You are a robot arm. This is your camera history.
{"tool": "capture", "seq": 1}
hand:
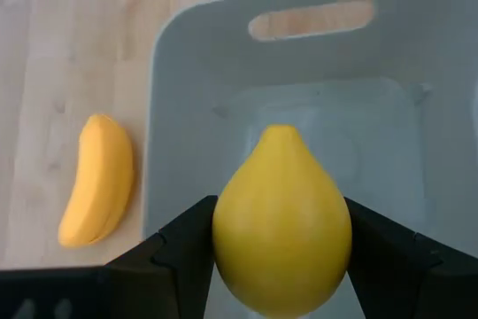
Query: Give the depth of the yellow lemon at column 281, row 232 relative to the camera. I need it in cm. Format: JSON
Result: {"estimate_cm": 7.6}
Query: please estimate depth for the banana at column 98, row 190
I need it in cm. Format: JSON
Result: {"estimate_cm": 17.9}
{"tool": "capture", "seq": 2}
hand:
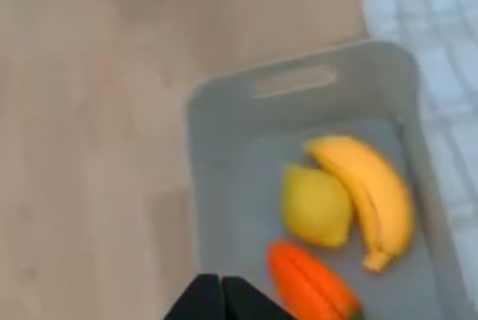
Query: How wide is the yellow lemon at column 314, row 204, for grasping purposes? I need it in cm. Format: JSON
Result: {"estimate_cm": 4.1}
